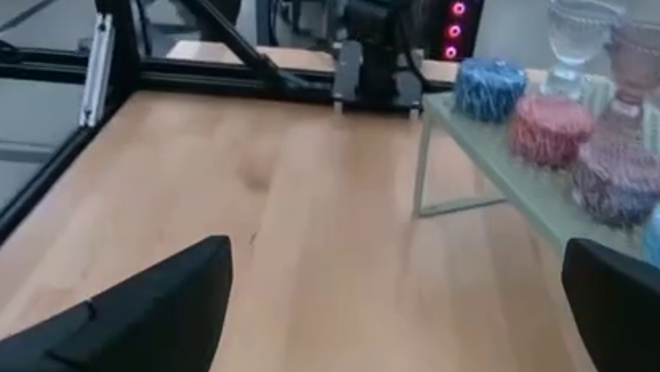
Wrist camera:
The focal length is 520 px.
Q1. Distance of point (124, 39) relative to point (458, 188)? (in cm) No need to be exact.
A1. 49 centimetres

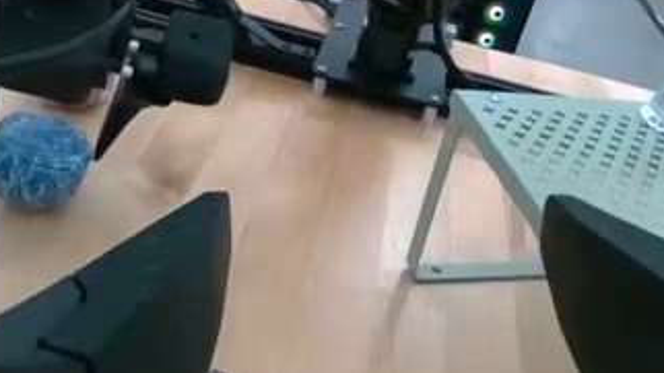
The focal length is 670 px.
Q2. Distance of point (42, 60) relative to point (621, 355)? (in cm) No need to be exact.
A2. 29 centimetres

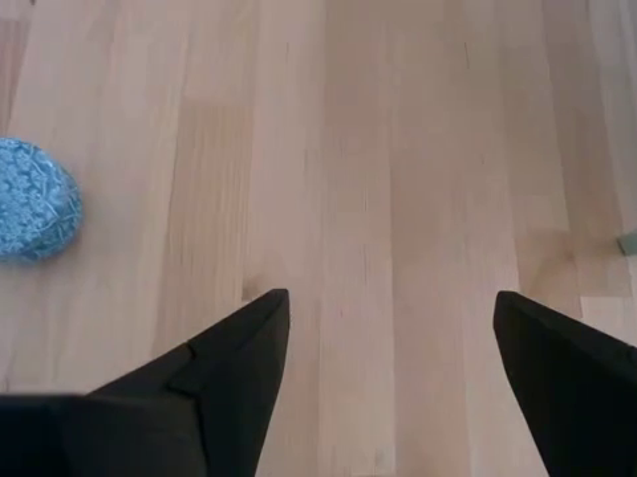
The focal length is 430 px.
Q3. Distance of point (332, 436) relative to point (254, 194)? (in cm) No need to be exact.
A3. 15 centimetres

